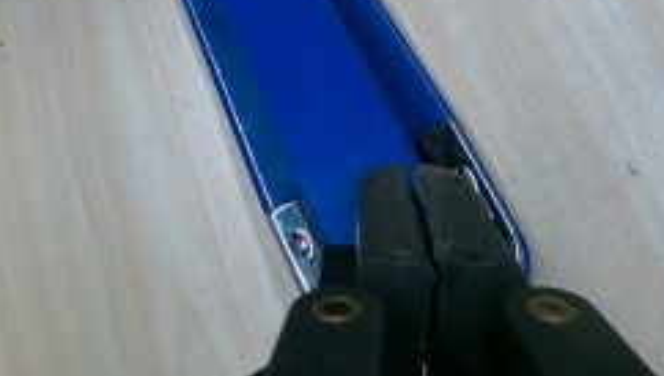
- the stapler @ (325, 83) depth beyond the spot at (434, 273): 82 millimeters.
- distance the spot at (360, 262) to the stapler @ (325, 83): 91 millimeters.
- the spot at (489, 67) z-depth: 166 millimeters.
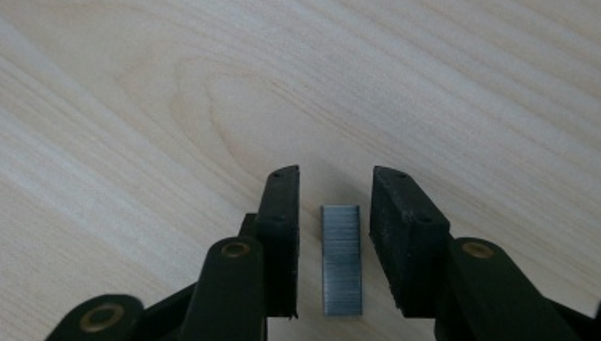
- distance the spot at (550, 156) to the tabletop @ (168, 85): 139 millimeters.
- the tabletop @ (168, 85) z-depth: 126 millimeters.
